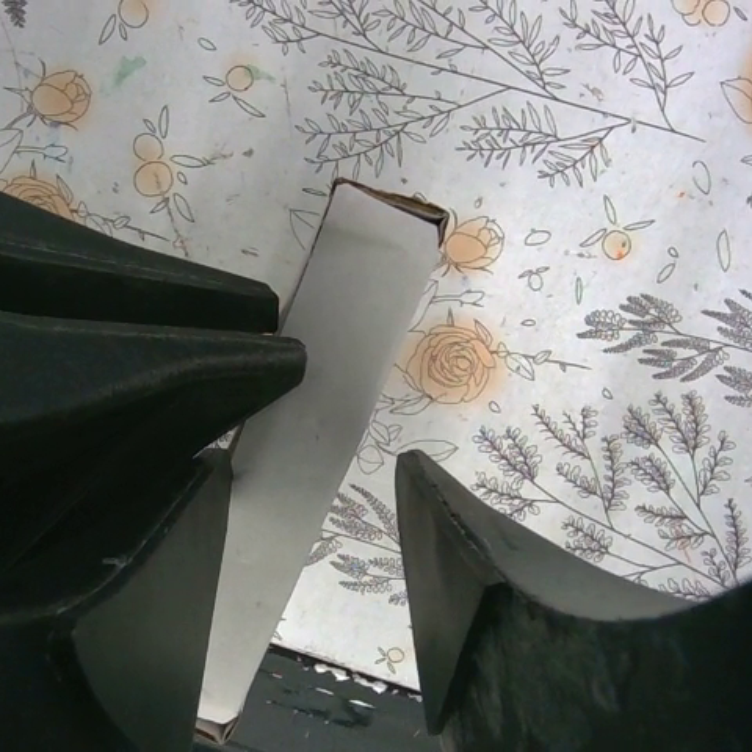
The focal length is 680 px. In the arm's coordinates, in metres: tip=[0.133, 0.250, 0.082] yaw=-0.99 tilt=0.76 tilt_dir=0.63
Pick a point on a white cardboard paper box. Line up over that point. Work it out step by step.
White cardboard paper box: pixel (378, 238)
Spot straight below the gripper: (309, 466)
Error right in the image ~ 0.015 m
Error up in the image ~ 0.049 m
Image right, in the arm's axes = (cos(yaw), sin(yaw)) = (cos(-0.99), sin(-0.99)) = (0.549, -0.836)
Image up, in the arm's axes = (-sin(yaw), cos(yaw)) = (0.836, 0.549)
Move = error right * image right + error up * image up = 0.015 * (0.549, -0.836) + 0.049 * (0.836, 0.549) = (0.049, 0.014) m
Target = tip + move = (0.133, 0.250) + (0.049, 0.014) = (0.182, 0.264) m
Distance to move = sqrt(0.049**2 + 0.014**2) = 0.051 m
Lined up already (within 0.02 m)? 0.051 >= 0.02, so no
